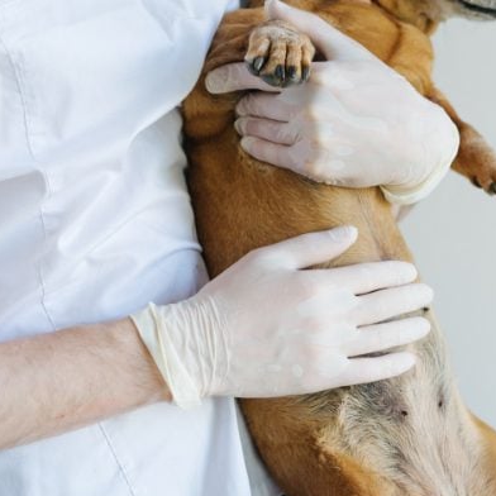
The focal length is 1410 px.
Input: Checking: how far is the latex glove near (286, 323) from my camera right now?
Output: The camera is 106.9 cm from the latex glove near (286, 323).
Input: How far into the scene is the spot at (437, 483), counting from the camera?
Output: It's 118.5 cm away.
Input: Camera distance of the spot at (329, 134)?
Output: The camera is 112.0 cm from the spot at (329, 134).
